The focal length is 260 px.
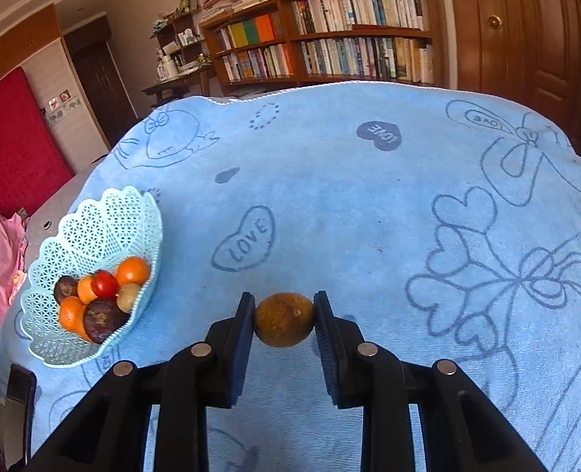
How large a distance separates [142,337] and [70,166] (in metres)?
3.698

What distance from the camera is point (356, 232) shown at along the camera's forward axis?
0.765 ft

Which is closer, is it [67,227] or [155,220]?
[155,220]

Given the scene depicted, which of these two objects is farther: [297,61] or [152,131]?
[297,61]

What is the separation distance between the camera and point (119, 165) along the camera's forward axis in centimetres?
36.6

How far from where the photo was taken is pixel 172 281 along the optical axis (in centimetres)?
23.7

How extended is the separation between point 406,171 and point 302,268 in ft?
0.538

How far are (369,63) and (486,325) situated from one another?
4.432 feet

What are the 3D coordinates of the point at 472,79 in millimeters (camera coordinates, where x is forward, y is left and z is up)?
(890, -901, 761)

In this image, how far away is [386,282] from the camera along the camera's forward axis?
0.193m

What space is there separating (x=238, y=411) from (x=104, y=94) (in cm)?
603.8

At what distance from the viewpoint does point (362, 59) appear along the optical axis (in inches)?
42.97

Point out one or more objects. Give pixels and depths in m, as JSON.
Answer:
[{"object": "pale green lattice basket", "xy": [85, 232], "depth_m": 0.271}, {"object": "brown kiwi-like fruit", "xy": [284, 320], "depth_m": 0.102}, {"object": "blue towel", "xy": [372, 206], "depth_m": 0.247}]

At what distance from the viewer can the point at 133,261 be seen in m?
0.220

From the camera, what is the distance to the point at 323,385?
0.499 ft

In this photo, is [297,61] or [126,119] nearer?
[297,61]

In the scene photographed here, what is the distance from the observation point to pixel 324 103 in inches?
16.14

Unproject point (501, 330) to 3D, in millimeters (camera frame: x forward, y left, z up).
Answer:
(138, -155, -70)
